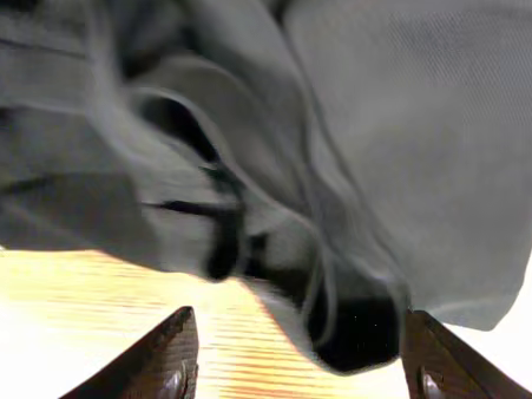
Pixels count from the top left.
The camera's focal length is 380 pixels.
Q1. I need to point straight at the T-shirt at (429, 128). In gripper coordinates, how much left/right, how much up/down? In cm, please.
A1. right 4.1 cm, up 3.5 cm

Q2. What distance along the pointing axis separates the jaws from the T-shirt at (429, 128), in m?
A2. 0.053 m

